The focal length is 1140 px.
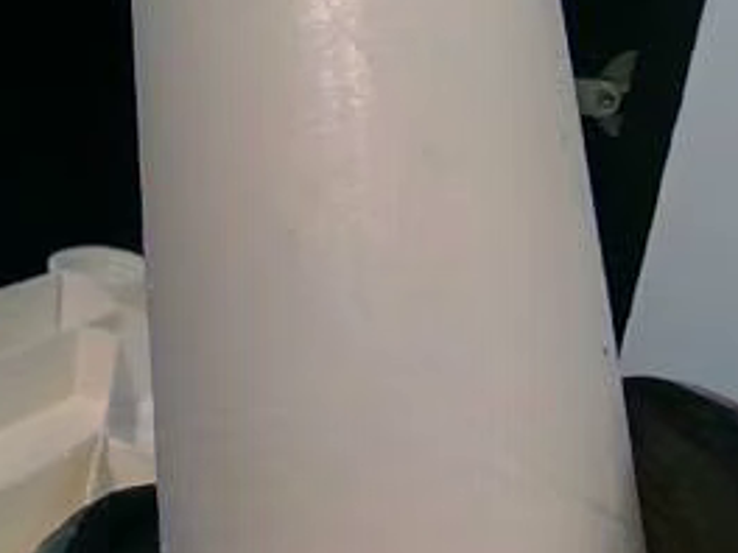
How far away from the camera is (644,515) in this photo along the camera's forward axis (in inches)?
3.08

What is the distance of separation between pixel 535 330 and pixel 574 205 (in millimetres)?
12

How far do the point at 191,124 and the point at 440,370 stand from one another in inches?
0.97

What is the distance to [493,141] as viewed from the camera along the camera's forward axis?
0.079 m

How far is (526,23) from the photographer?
0.084 meters

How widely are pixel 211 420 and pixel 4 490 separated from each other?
36.8cm

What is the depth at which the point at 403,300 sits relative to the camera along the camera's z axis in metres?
0.074

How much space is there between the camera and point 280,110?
0.252 feet

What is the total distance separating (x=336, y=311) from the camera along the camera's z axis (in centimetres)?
7.3

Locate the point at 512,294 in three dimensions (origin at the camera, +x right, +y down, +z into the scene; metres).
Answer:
(0.010, 0.001, 0.077)

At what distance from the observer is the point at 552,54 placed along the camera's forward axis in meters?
0.086

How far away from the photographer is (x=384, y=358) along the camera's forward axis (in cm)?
7.3

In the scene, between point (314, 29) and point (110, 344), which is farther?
point (110, 344)

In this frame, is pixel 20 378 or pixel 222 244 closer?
pixel 222 244

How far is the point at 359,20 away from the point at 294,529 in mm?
35

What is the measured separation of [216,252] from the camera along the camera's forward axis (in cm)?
7.6

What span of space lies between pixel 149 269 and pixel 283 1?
0.021 meters

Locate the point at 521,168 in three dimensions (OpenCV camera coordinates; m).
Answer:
(0.010, -0.007, 0.080)

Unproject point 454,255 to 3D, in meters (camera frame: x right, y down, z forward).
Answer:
(0.006, -0.001, 0.076)

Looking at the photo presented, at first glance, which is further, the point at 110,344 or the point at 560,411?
the point at 110,344
